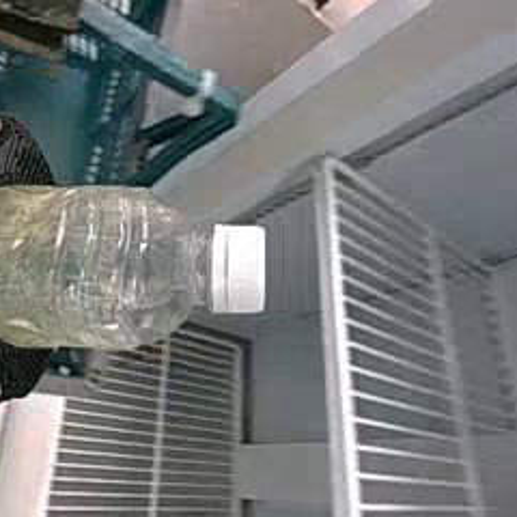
With pixel x increasing to the right, is the bottle near [46, 266]'s x-coordinate minus the image centre's x negative or positive?

Negative.

If the bottle near [46, 266] were pushed directly away from the centre of the photo, which way would it move in the image, right or left?

Left.

